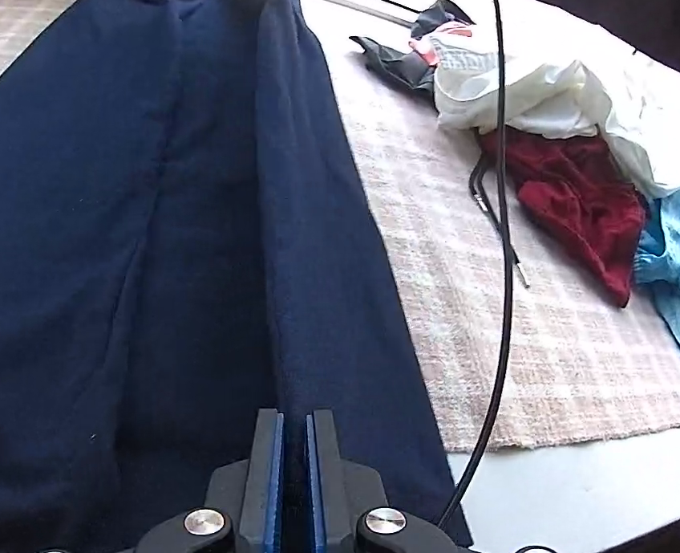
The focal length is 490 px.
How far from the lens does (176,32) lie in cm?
37.1

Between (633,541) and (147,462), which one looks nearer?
(147,462)

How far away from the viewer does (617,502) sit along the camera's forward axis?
23.3 cm

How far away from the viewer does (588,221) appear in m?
0.41

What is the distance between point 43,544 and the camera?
0.12 m

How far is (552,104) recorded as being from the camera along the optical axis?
16.76 inches

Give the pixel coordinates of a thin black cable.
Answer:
(501,168)

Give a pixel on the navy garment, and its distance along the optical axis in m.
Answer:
[48,272], 0.187 m

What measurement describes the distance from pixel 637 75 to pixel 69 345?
2.079 ft

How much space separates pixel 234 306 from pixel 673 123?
1.719 feet

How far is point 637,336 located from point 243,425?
335 mm

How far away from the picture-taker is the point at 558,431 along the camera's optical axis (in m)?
0.25

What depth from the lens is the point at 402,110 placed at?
1.478ft

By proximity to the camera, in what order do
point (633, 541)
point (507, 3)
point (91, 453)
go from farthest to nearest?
point (507, 3) > point (633, 541) > point (91, 453)

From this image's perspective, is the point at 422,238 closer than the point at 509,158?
Yes

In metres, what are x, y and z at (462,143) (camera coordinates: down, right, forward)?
(-0.127, 0.118, 0.453)

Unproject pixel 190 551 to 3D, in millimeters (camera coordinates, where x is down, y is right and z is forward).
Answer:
(41, -22, 63)

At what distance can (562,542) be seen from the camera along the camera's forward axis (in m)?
0.20

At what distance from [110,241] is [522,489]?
23.1 centimetres
